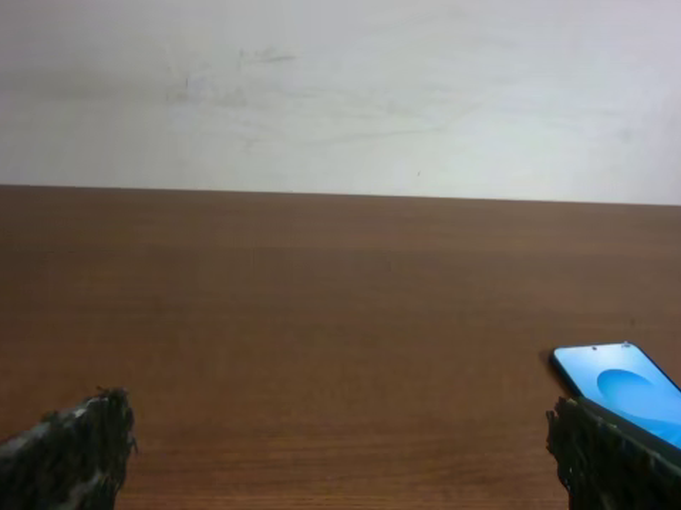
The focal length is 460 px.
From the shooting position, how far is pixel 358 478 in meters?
0.272

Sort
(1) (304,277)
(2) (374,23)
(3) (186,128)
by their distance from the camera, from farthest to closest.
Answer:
(3) (186,128) → (2) (374,23) → (1) (304,277)

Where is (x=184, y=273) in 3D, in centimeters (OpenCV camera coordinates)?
(-15.2, 1.8, 45.2)

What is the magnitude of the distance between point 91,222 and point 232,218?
0.159 metres

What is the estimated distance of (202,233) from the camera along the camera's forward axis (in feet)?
1.711

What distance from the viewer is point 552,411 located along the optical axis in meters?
0.317

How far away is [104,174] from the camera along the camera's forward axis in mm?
613

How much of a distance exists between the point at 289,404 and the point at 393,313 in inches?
5.22

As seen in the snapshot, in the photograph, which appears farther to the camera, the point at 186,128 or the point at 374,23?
the point at 186,128

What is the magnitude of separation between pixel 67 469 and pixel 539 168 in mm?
646

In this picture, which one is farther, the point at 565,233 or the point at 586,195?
the point at 586,195

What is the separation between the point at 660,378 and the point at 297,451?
0.891 ft

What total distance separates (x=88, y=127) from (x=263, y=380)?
437 mm

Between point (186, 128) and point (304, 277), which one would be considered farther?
point (186, 128)

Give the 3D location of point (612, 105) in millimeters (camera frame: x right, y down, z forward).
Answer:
(347, -191, 579)

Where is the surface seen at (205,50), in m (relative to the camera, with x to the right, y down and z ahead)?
(-0.157, -0.239, 0.540)

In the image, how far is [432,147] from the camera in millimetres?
603

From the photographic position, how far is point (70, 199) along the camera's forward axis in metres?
0.585

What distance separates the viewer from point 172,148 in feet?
1.964

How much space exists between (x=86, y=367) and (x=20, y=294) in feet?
0.427

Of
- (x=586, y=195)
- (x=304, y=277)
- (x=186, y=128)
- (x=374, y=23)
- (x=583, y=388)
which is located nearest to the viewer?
(x=583, y=388)

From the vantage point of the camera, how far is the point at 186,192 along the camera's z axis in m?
0.617

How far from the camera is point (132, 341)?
36.7cm
